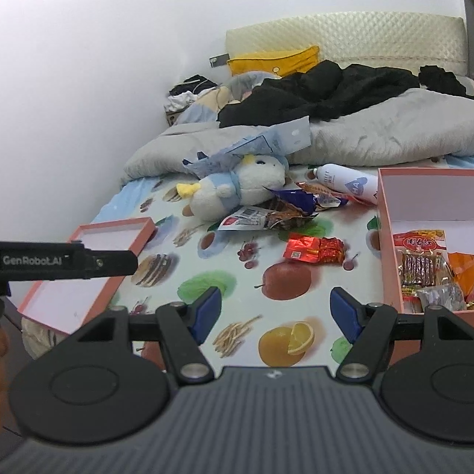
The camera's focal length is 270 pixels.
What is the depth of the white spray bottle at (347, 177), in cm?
60.2
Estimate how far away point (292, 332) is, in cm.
36.3
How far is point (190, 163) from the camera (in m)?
0.648
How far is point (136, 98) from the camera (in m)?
1.477
